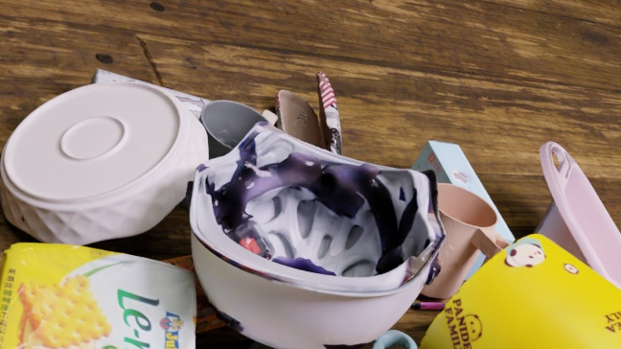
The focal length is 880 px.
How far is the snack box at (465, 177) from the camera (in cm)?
107.7
